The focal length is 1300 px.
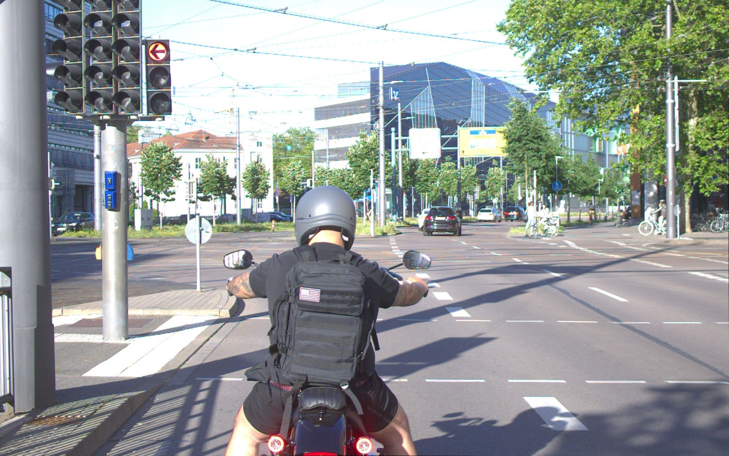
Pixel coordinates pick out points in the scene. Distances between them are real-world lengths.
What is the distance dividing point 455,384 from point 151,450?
3.68 m

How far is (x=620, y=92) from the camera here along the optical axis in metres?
67.8

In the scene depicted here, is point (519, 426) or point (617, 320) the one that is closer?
point (519, 426)

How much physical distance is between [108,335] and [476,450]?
7.39 meters

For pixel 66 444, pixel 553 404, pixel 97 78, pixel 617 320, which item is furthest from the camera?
pixel 617 320

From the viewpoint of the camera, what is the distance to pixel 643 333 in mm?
16059

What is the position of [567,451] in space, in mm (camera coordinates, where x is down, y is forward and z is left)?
(1416, 8145, -1284)

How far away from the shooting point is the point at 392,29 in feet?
98.0

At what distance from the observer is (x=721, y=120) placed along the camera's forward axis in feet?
208

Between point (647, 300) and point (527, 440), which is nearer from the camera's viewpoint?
point (527, 440)

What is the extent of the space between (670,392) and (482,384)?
1.57 metres

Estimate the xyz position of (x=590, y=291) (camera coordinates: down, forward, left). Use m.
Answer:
(1.17, 22.59, -3.97)

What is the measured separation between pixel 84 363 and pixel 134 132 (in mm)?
3010

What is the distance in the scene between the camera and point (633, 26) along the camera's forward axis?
62297 millimetres

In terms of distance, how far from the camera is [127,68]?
1379 centimetres

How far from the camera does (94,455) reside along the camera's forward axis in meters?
7.70

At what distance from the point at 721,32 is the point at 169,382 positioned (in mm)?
55843

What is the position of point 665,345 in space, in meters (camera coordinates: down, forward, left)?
(1.36, 14.58, -3.40)

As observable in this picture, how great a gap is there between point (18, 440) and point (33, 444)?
32cm

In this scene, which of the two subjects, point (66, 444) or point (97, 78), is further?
point (97, 78)

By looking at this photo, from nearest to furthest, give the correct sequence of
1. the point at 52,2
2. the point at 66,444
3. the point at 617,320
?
the point at 66,444
the point at 52,2
the point at 617,320

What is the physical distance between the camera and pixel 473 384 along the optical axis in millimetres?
11141

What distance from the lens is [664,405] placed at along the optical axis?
398 inches
